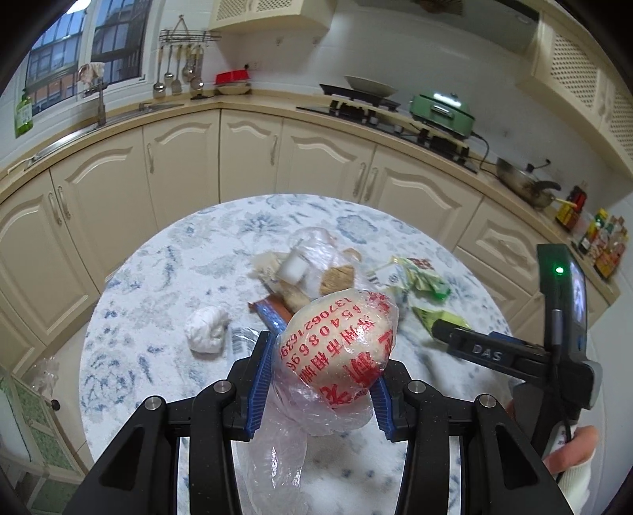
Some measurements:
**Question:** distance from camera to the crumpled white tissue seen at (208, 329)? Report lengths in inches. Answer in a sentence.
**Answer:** The range from the camera to the crumpled white tissue seen at (208, 329) is 7.5 in.

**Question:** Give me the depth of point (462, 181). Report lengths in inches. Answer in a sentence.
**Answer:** The camera is separated from point (462, 181) by 25.2 in.

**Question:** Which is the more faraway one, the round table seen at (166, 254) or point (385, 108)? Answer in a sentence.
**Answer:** For the round table seen at (166, 254) versus point (385, 108), the deeper object is point (385, 108).

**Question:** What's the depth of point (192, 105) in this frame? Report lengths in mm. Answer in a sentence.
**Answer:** In camera coordinates, point (192, 105) has a depth of 803 mm.

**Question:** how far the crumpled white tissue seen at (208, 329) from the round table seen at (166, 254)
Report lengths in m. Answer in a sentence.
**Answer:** Measured point to point, the crumpled white tissue seen at (208, 329) and the round table seen at (166, 254) are 0.159 m apart.

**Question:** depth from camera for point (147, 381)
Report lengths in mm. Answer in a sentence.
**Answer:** Point (147, 381) lies at roughly 170 mm from the camera.

